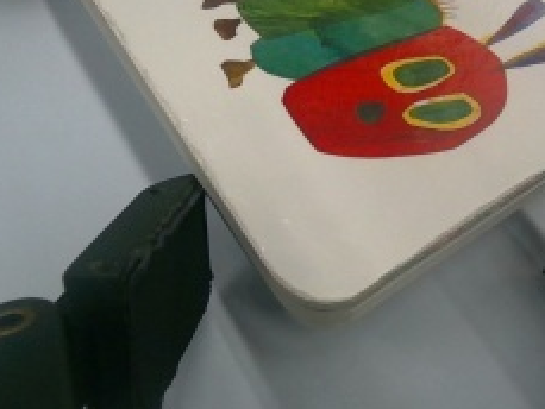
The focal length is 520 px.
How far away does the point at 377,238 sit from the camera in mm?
84

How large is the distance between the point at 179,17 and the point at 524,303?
0.306ft

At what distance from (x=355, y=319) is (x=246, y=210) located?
0.032 m

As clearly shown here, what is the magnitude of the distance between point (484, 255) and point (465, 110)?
0.031 m

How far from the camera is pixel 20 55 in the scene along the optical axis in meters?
0.155

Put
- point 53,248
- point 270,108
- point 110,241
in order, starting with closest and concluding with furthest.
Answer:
1. point 110,241
2. point 270,108
3. point 53,248

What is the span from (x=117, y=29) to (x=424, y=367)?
0.305ft

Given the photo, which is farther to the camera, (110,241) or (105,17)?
(105,17)

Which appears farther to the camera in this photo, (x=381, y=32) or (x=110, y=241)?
(x=381, y=32)

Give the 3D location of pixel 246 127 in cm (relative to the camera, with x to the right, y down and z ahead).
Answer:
(-0.5, -1.4, 9.6)

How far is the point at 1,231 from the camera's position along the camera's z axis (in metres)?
0.129

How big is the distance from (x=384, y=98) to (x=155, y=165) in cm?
5.2

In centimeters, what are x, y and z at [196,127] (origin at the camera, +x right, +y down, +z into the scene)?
(-1.4, -1.4, 9.7)

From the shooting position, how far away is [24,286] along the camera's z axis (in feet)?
0.396

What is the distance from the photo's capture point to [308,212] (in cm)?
8.7

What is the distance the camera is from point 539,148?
0.289 ft

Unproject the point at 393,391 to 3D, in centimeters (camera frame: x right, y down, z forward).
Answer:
(2.3, 3.5, 9.7)

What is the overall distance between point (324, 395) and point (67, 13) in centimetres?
13.3

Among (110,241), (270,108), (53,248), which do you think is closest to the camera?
(110,241)

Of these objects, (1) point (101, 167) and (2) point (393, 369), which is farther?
(1) point (101, 167)

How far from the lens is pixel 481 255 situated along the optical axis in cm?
10.3

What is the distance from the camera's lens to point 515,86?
0.310 ft

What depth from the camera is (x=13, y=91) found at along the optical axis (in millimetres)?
149
